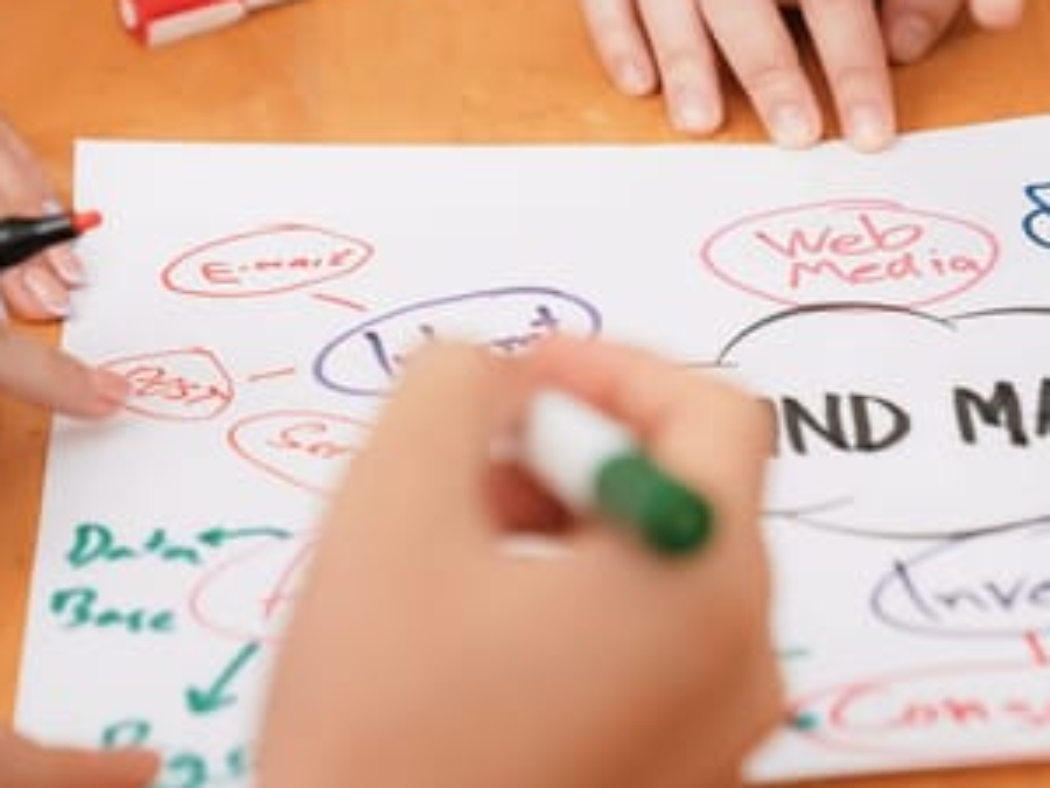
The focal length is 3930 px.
Distance from camera to pixel column 628, row 110 minus distance to the green marker pen at column 610, row 474: what is it? Round it.
Answer: 37 cm.
What's the as-the-crow-flies distance from the red marker cap at column 183, row 1 to the green marker pen at column 610, row 474? Round it.
Answer: Somewhere around 45 cm.
The red marker cap: more than 80 cm from the lens or not?
Answer: Yes
Give the depth of pixel column 558, row 183 relative to the camera. Round it.
Answer: I'd estimate 109 cm.
Check whether the distance from the camera to pixel column 68, row 75 exceeds 200 cm.
Answer: No
From where this photo was taken, how far away is pixel column 169, row 50? Round it.
Answer: Roughly 117 cm from the viewpoint.
How long would a straight line from pixel column 558, row 183 to pixel column 68, row 75 be? Round it.
Answer: The distance is about 17 cm.
